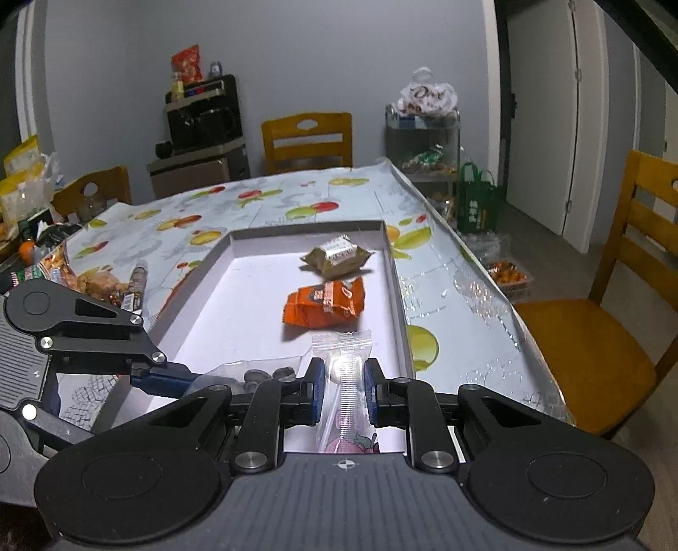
Q1. Give the pixel coordinates of an olive-brown snack.
A1. column 337, row 257

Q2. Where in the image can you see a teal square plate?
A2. I can't tell, because I don't see any teal square plate.

Q3. Give a pixel on any tray, and its distance along the optical axis in metres.
A3. column 199, row 280, 0.303m

Q4. Give the pixel coordinates of an orange snack.
A4. column 326, row 303

Q5. Relative to the white shopping bag at pixel column 424, row 100, how far back does pixel column 595, row 215 sit?
A5. 0.517m

